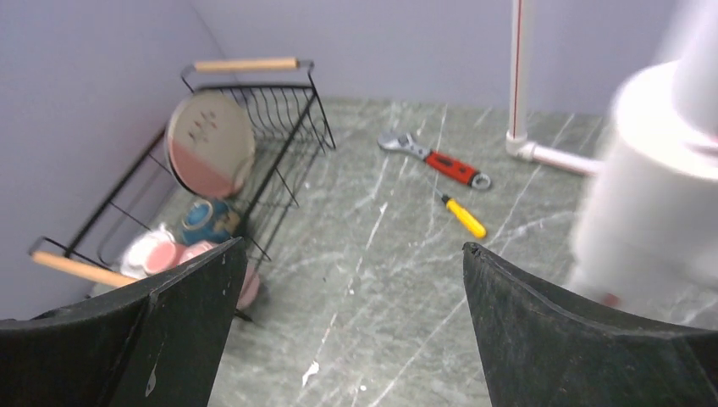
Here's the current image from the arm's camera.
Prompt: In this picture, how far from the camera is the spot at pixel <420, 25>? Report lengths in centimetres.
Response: 66.6

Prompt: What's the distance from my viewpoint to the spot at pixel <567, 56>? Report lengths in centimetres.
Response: 60.2

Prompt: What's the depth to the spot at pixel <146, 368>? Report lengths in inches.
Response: 3.3

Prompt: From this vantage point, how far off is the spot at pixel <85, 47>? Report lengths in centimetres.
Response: 69.5

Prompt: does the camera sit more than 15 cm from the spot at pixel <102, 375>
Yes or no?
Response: No.

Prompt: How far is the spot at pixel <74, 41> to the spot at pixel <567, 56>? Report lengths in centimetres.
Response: 88.3

